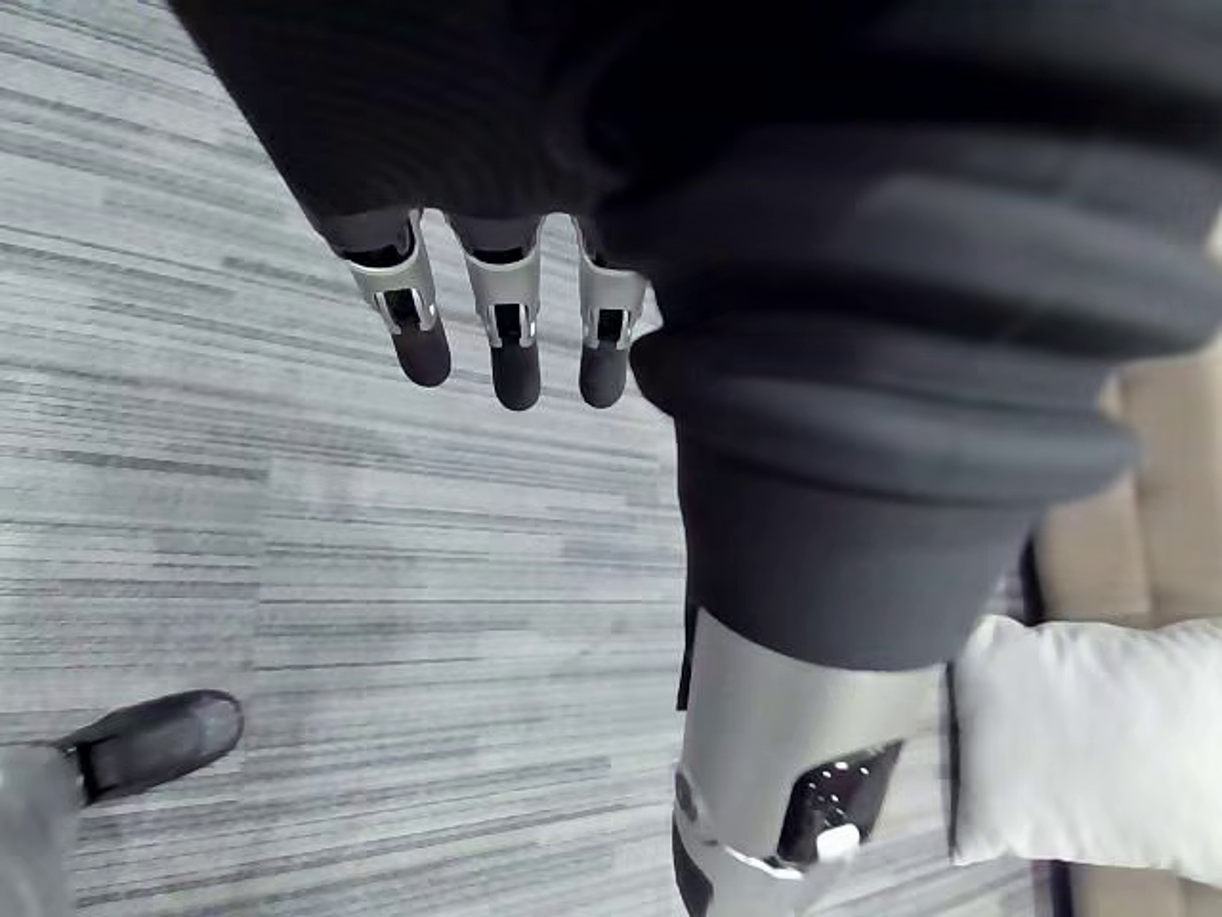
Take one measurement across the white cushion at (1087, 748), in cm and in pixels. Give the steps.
Actual size ≈ 39.5 cm
Edge pixels: (1085, 862), (1090, 623)
Apparent size = sqrt((1090 - 1085)^2 + (862 - 623)^2) = 239 px
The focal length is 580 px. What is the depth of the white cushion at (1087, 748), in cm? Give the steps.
Depth = focal length * actual size / apparent size = 580 * 39.5 / 239 = 95.9 cm
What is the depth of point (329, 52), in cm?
6.1
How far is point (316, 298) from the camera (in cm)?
58.2
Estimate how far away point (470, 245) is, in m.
0.133
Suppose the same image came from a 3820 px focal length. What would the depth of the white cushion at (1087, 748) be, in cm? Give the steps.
Depth = focal length * actual size / apparent size = 3820 * 39.5 / 239 = 631.3 cm
